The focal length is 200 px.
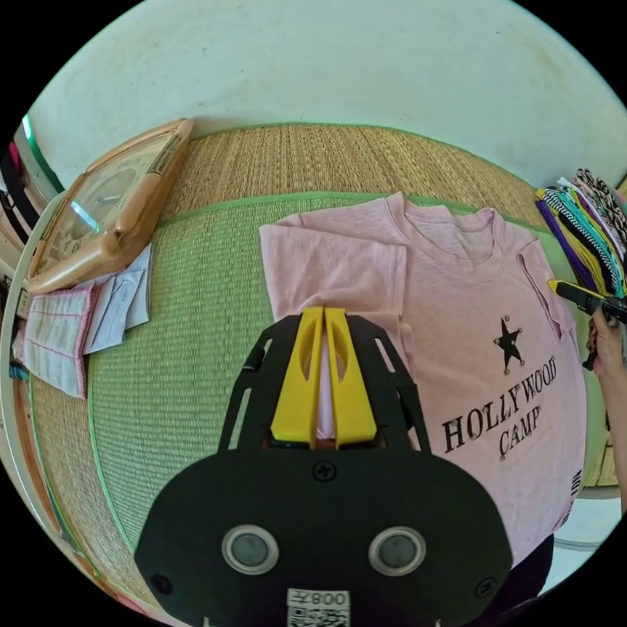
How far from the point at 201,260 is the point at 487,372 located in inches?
17.35

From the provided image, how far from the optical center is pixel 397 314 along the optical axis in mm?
240

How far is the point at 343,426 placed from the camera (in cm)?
6.3

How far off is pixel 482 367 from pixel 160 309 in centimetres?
45.7

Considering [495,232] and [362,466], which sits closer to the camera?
[362,466]

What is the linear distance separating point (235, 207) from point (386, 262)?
0.821 feet

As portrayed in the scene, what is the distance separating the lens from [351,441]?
0.060m

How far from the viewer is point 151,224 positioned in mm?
266

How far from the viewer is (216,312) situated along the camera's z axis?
0.238m

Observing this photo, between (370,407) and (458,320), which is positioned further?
(458,320)

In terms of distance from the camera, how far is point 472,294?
25.7 centimetres

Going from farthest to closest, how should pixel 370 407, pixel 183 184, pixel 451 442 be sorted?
pixel 183 184, pixel 451 442, pixel 370 407

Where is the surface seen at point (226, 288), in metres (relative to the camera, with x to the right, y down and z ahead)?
(-0.112, -0.033, 0.249)

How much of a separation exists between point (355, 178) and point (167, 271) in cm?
35.6

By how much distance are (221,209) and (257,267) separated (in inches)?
5.45

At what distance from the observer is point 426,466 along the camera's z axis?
43mm

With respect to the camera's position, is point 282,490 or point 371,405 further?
point 371,405

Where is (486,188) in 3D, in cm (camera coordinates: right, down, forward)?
(46.9, -35.0, 37.0)

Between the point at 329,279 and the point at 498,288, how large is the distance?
298 mm

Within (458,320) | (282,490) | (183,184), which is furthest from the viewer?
(183,184)

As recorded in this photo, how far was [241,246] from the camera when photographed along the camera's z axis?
27.0cm

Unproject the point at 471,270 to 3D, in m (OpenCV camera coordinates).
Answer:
(0.258, -0.072, 0.270)

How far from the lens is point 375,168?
13.44 inches
